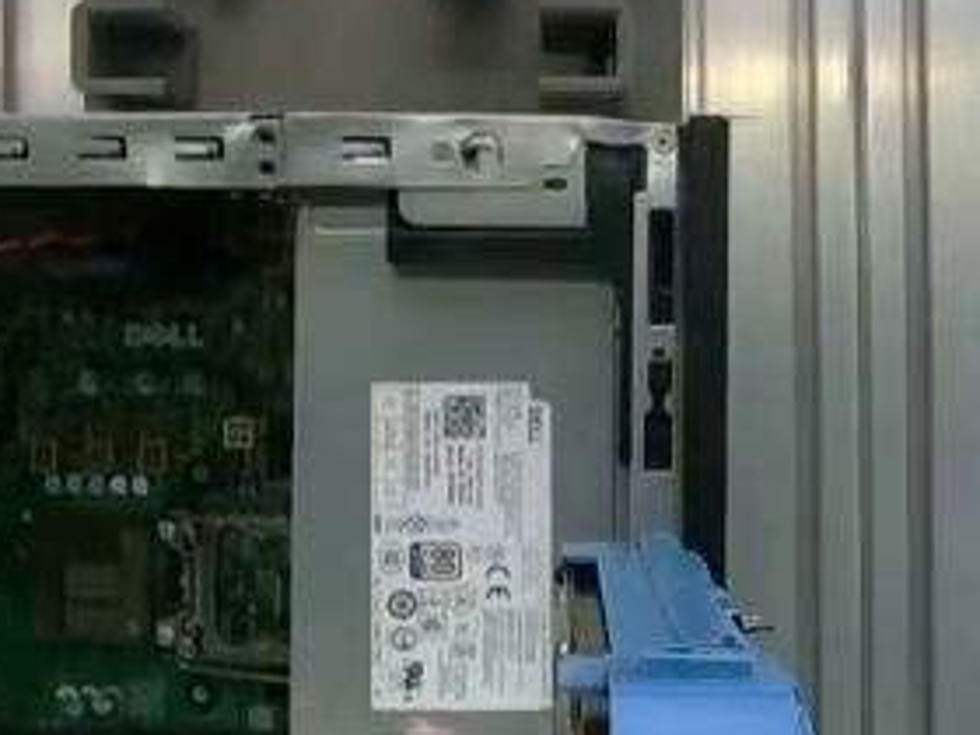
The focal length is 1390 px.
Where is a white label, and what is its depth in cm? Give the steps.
Location: (460, 449)
Edges: (461, 386), (461, 708)
Size in the image = 708 - 386 = 322 px
Physical size ≈ 7.6 cm
Depth = focal length × physical size / size in the image = 1390 × 7.6 / 322 = 32.8 cm
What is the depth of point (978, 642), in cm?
49.3
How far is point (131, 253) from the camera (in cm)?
33.2
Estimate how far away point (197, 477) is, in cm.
46.8
